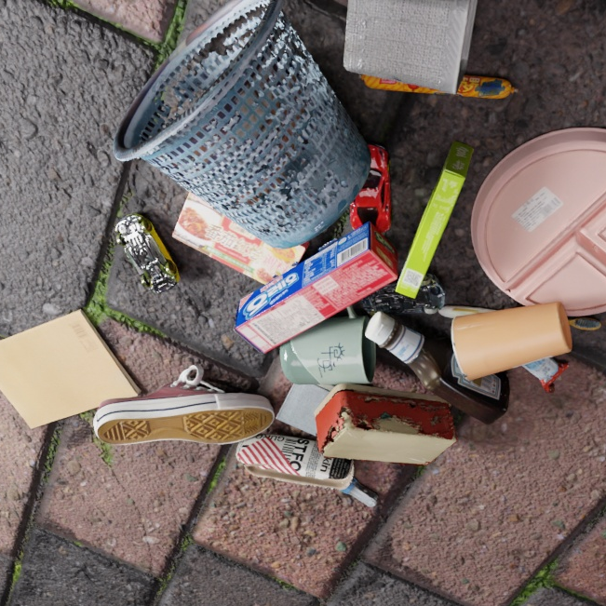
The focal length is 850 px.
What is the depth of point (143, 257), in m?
1.05
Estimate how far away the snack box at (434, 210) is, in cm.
93.5
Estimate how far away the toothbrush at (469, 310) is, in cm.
101.9
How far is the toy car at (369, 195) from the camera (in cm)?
95.9
